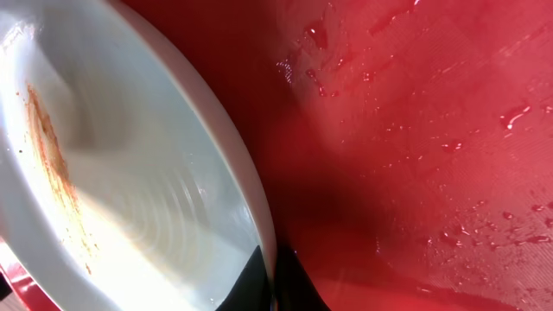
In this image, is pixel column 419, row 266 over 12 cm away from the camera? (yes/no)
no
Who's closer to the camera, pixel column 345, row 71 or pixel column 328, row 288?
pixel column 345, row 71
Work out how far pixel column 253, row 175 is from the camera's viewpoint. Report lengths in centimeters. Number only.
8.9
